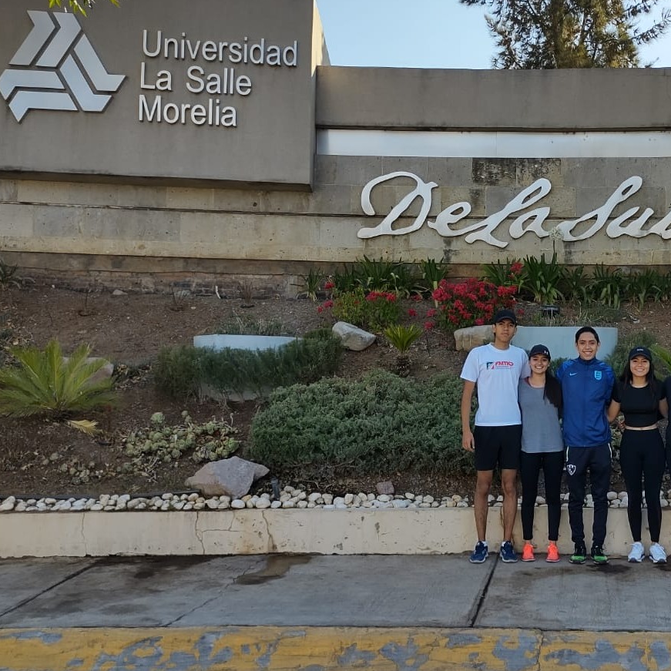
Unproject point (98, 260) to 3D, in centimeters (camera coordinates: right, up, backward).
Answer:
(-342, 108, -1280)

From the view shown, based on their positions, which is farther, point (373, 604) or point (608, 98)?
point (608, 98)

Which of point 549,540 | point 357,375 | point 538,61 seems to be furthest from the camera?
point 538,61

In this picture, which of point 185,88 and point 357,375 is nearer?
point 357,375

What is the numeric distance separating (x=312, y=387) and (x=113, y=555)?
2.40m

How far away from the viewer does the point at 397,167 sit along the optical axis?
41.6ft

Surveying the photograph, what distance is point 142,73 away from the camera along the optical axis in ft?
41.1

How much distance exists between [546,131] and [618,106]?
1071 mm

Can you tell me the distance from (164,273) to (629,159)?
6923mm

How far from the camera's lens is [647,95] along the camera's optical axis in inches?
487

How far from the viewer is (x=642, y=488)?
6085 millimetres

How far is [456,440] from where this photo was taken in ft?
23.6

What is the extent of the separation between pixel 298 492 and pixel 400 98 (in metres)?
7.46

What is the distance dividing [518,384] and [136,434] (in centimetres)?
391

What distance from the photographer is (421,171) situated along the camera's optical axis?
41.5ft

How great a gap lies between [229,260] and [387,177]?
259 centimetres

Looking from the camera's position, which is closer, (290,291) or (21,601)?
(21,601)

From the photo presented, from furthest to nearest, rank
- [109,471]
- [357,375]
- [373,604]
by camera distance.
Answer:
1. [357,375]
2. [109,471]
3. [373,604]

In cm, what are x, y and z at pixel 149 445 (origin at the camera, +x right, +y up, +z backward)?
(-170, -101, -803)

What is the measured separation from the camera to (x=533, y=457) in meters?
6.07

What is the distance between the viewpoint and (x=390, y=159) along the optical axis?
41.8ft

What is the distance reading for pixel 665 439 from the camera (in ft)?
19.6

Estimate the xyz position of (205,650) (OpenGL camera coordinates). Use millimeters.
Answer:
(-680, -1651, -4573)
